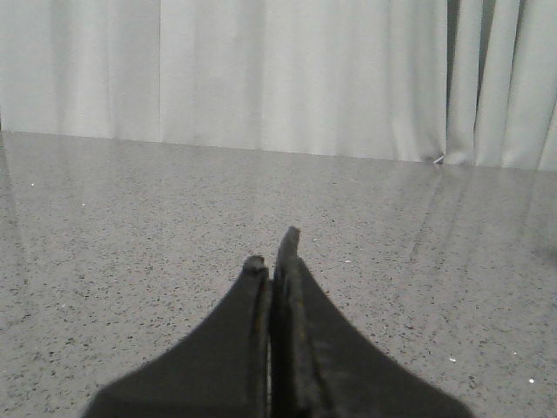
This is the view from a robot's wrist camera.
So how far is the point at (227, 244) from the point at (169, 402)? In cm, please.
approximately 34.6 cm
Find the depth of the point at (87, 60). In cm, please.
approximately 73.1 cm
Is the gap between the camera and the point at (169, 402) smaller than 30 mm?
no
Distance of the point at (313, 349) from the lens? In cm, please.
approximately 6.9 cm
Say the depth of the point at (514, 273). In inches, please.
approximately 15.0 in
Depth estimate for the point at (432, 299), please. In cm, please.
approximately 32.9 cm
